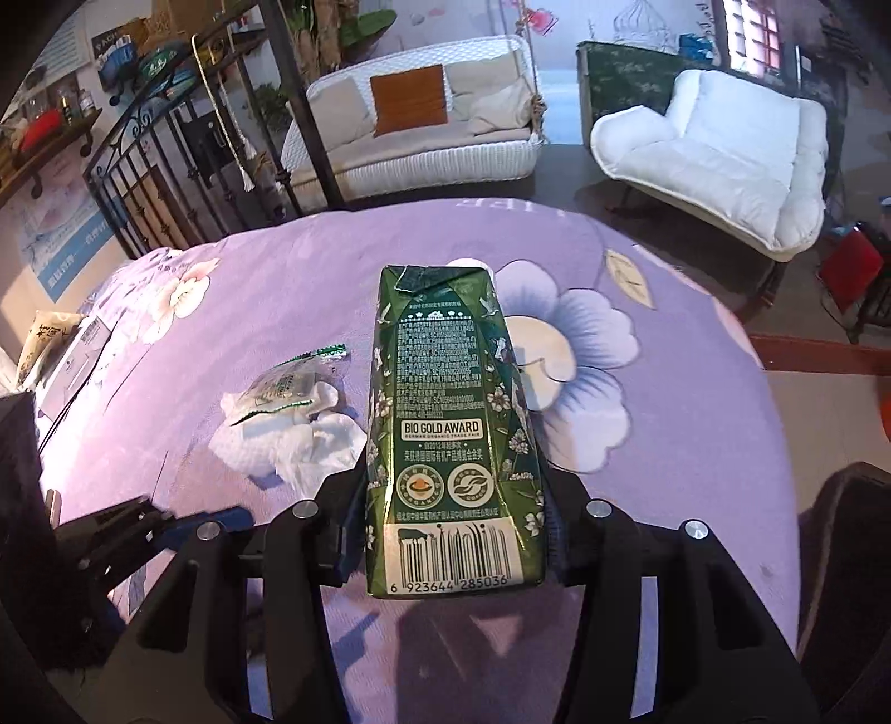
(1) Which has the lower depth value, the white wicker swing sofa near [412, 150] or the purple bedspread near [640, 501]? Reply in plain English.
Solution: Should be the purple bedspread.
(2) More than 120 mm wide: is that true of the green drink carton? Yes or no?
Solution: No.
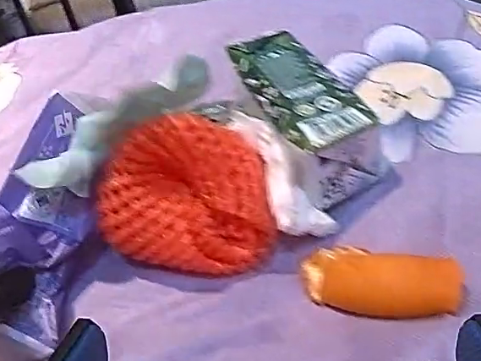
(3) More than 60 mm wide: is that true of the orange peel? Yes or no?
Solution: No.
